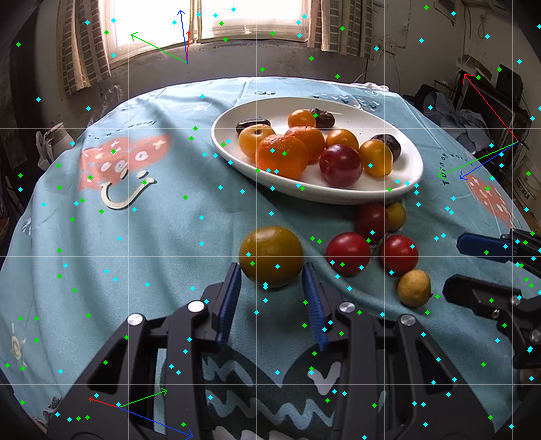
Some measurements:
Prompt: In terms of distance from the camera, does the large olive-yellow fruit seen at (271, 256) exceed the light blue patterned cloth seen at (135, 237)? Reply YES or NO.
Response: NO

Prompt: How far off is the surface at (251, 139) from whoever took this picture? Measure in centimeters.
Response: 19.2

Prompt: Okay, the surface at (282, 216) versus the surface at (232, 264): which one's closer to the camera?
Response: surface at (232, 264)

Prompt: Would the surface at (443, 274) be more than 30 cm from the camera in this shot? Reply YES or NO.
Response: NO

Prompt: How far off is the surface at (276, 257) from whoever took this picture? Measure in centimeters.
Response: 11.2

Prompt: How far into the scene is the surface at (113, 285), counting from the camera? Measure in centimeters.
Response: 11.3

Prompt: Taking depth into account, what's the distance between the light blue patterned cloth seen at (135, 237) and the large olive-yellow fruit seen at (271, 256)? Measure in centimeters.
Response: 11.9

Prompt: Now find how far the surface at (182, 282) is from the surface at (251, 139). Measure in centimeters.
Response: 14.2

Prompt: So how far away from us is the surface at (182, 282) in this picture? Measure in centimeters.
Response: 12.6

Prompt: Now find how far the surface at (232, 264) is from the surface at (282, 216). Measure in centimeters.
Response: 6.5

